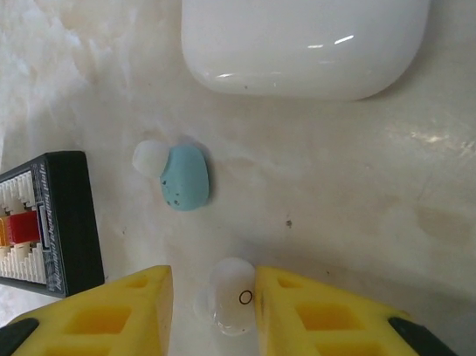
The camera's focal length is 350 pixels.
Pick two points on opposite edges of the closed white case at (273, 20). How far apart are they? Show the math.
Actual size ≈ 5.6 cm
Edge pixels: (182, 20), (426, 20)
Size in pixels = 426 - 182 = 244 px
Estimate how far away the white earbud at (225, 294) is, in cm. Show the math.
Actual size ≈ 2.1 cm
Edge pixels: (225, 258), (225, 334)
Size in pixels = 334 - 258 = 76 px
Distance from the camera = focal length × actual size / size in pixels = 350 × 2.1 / 76 = 9.7 cm
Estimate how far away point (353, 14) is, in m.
0.06
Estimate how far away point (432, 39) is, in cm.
7.0
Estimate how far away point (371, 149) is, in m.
0.08
